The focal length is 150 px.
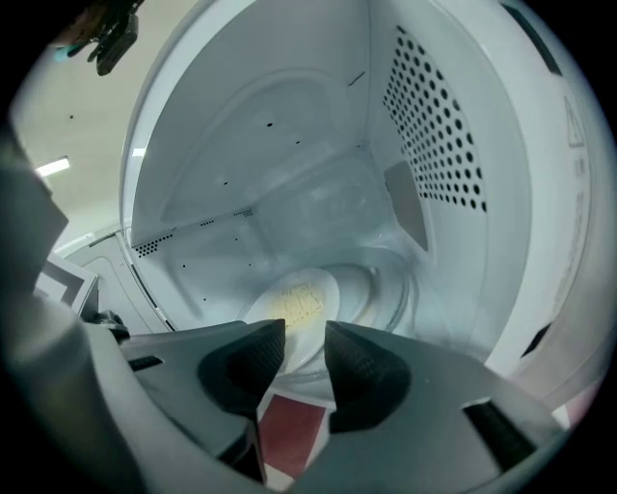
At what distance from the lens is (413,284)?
0.123 metres

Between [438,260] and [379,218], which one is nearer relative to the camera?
[438,260]

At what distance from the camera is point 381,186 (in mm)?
226

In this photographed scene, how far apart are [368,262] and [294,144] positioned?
193mm

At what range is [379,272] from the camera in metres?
0.172

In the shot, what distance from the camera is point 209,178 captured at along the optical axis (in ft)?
0.492

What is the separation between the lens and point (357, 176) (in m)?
0.238

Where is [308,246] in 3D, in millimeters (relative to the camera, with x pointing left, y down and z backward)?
(0, 3, -327)

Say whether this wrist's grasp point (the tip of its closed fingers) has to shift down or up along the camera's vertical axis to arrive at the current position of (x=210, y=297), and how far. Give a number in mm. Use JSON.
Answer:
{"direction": "down", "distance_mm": 37}

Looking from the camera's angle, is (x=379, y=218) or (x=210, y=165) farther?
(x=379, y=218)

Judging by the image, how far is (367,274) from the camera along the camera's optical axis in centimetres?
18.1

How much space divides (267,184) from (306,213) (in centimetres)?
9.7

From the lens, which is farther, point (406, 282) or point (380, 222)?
point (380, 222)

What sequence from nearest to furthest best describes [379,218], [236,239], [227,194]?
1. [227,194]
2. [379,218]
3. [236,239]

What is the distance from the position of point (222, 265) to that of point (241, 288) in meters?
0.059

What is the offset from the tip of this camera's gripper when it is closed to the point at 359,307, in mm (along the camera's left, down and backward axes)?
(-59, 10, -30)

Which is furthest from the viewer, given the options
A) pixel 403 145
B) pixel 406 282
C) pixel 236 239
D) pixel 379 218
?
pixel 236 239

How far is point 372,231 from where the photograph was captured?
0.870ft

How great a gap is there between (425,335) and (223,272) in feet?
1.000

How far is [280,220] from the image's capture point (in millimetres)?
324

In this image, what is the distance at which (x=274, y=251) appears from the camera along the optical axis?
356 mm

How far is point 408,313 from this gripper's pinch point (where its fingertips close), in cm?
9.1

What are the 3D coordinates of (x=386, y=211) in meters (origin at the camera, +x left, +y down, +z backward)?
(-0.142, -0.061, -0.243)

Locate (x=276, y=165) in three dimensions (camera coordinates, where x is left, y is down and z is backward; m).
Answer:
(0.047, -0.119, -0.199)

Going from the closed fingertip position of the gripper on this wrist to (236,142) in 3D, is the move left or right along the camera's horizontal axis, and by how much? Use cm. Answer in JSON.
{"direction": "left", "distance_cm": 6.1}

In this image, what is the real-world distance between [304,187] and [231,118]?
20.2cm

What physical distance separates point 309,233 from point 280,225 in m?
0.073
